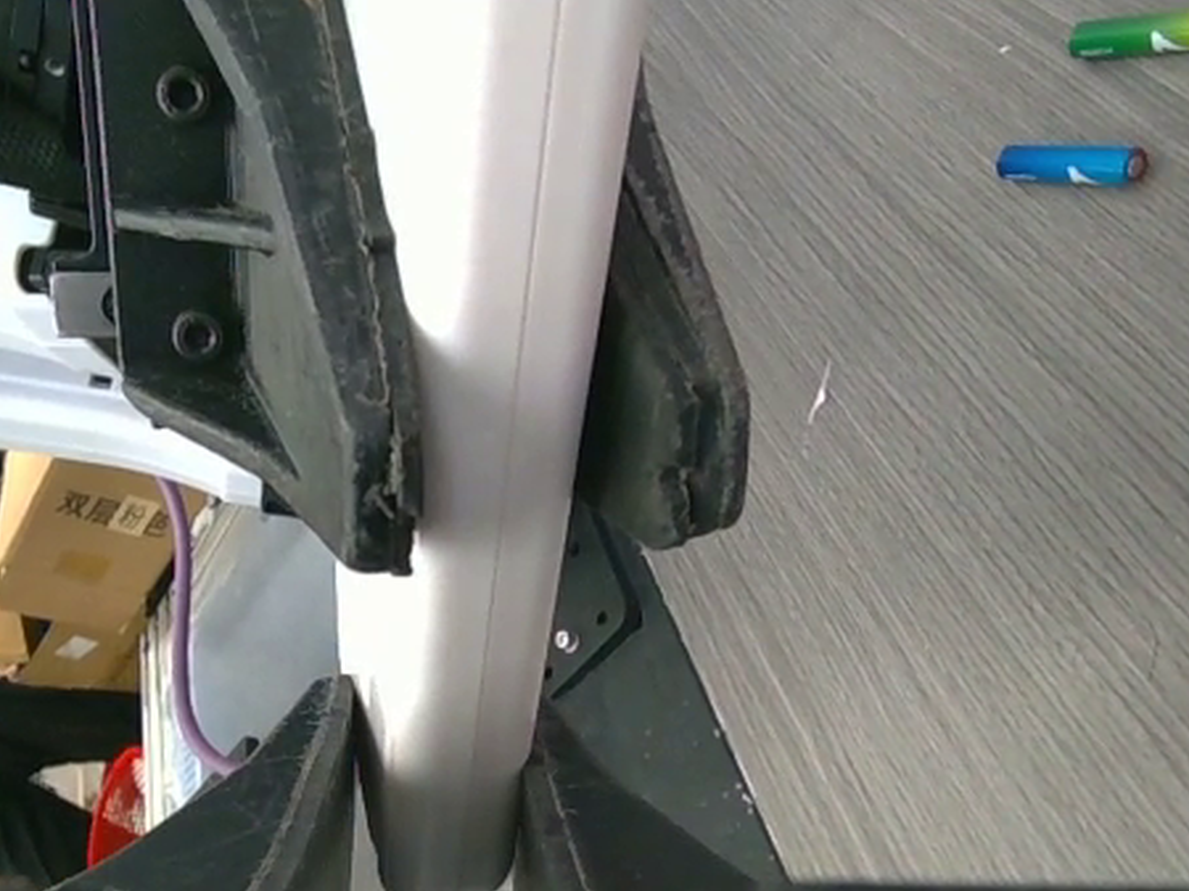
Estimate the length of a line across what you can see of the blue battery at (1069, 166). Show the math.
Actual size ≈ 4.3 cm
Edges: (997, 166), (1145, 166)
Size in the image = 1145 − 997 = 148 px
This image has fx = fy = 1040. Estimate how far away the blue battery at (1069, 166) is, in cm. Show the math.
Distance from the camera = focal length × actual size / size in the image = 1040 × 4.3 / 148 = 30.2 cm
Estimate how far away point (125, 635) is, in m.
1.060
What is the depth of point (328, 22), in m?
0.091
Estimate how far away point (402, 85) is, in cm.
7.9
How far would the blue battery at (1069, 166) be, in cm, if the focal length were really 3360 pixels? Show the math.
Distance from the camera = focal length × actual size / size in the image = 3360 × 4.3 / 148 = 97.6 cm
